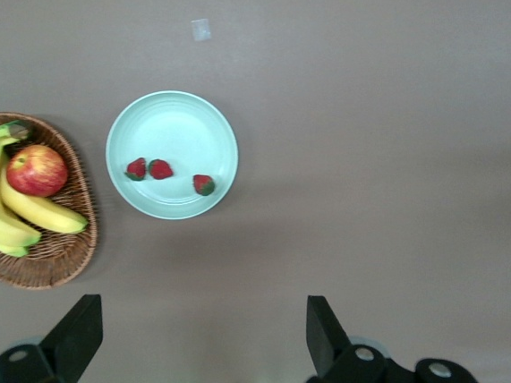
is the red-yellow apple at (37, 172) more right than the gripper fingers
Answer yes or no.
no
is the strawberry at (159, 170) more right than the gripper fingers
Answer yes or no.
no
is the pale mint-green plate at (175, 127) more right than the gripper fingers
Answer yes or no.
no
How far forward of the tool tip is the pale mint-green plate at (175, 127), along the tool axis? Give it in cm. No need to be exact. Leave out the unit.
39
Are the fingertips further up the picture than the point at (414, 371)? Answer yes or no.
yes
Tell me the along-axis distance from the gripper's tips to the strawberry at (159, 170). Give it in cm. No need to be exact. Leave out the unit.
37
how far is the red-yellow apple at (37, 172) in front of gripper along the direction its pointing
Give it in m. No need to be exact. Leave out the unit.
0.31
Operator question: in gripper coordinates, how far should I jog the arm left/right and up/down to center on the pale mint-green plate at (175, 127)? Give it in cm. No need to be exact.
left: 7, up: 10
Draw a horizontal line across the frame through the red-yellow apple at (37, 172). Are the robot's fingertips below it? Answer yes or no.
yes
